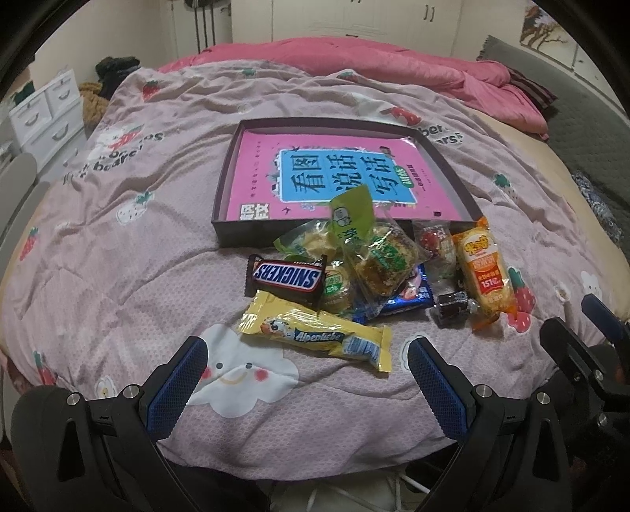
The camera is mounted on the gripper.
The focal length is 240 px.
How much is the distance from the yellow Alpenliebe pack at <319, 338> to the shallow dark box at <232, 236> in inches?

4.7 in

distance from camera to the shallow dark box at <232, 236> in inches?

Close to 8.5 in.

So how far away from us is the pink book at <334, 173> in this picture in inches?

The pink book at <334, 173> sits about 11.5 in away.

